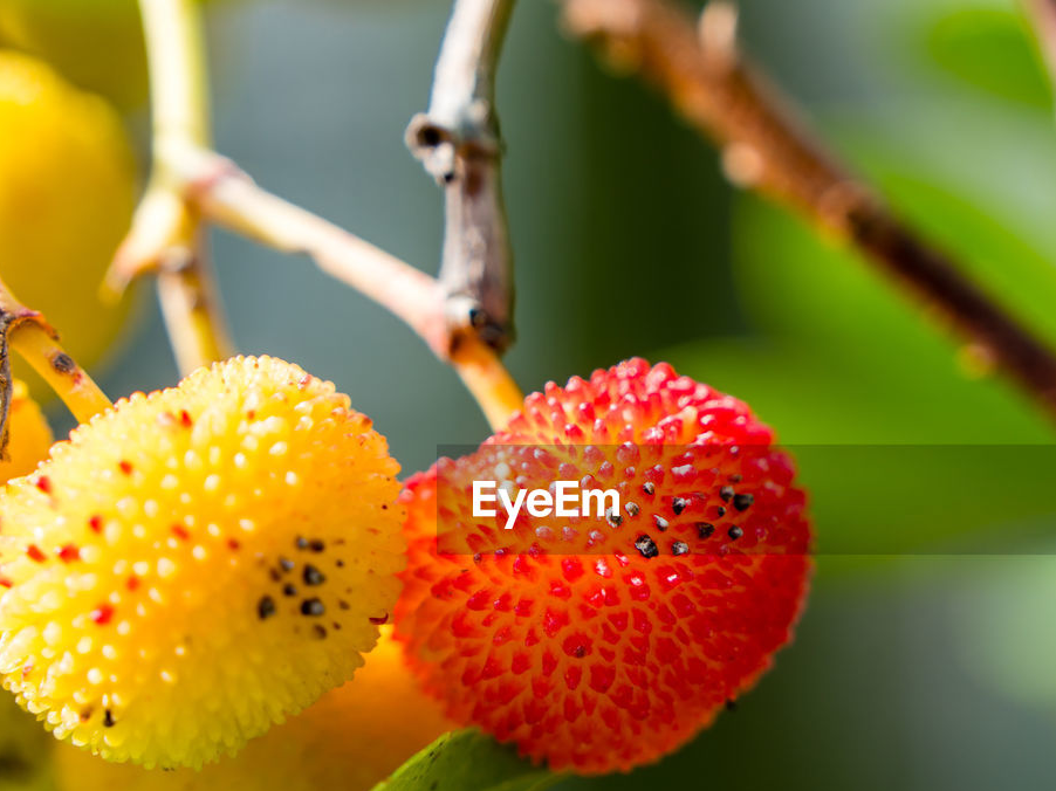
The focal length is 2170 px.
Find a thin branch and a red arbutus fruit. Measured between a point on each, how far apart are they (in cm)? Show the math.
Thin branch: at (343, 265), depth ≈ 10.6 cm
Red arbutus fruit: at (603, 566), depth ≈ 9.7 cm
Offset in the image plane ≈ 1.9 cm
Depth offset = 10.6 - 9.7 = 0.9 cm
Distance = √(offset in the image plane² + depth offset²) = √(1.9² + 0.9²) = 2.1 cm
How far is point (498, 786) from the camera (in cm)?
9.9
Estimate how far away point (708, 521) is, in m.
0.10
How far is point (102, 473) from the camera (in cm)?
9.1
